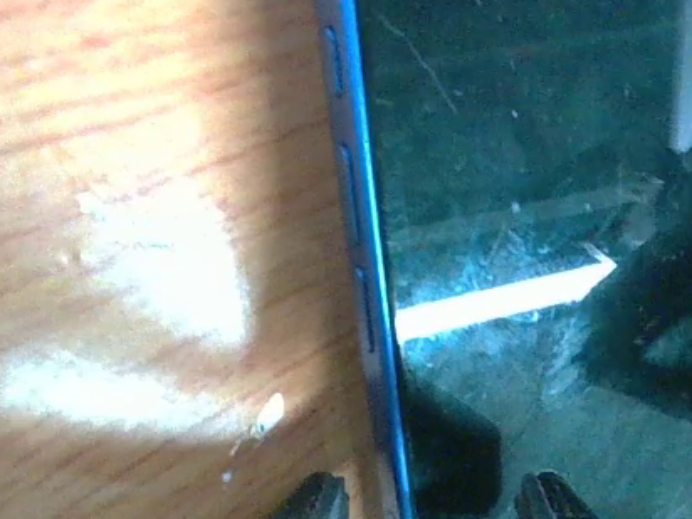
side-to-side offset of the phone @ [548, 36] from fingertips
0.014m right
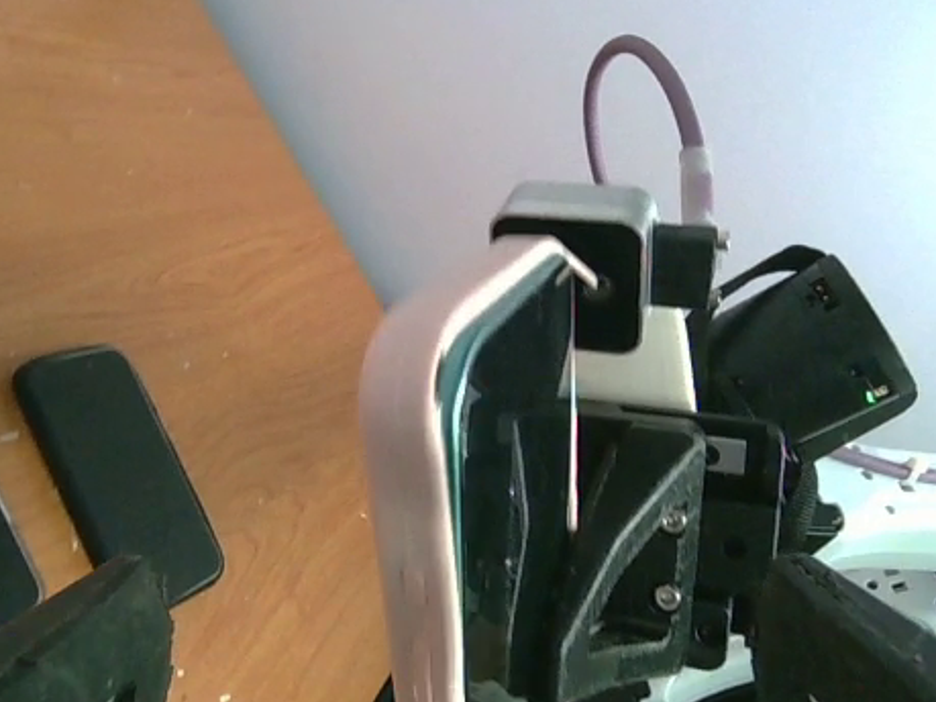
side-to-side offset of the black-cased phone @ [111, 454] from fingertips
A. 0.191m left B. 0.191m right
A.
